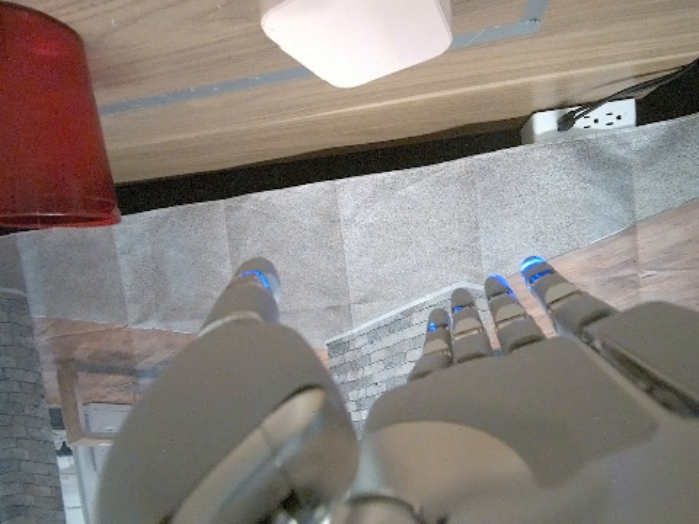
For the cup at pixel x=40, y=122 versus the surface at x=264, y=79, closer to the camera is the cup at pixel x=40, y=122.
Of the box at pixel x=357, y=37 and the surface at x=34, y=462, the more remote from the camera is the surface at x=34, y=462.
The surface at x=408, y=242 lies at roughly 52.0 cm from the camera.
The depth at the surface at x=409, y=61 is 23.1 cm.
Seen from the camera, the surface at x=374, y=299 lies at a depth of 53.8 cm.
The distance from the box at pixel x=357, y=37 to the surface at x=374, y=299 is 38.4 cm.
Looking through the camera, the surface at x=374, y=315 is about 53.9 cm away.
The segment joining the cup at pixel x=40, y=122 and the surface at x=264, y=79 has a length of 18.0 cm.
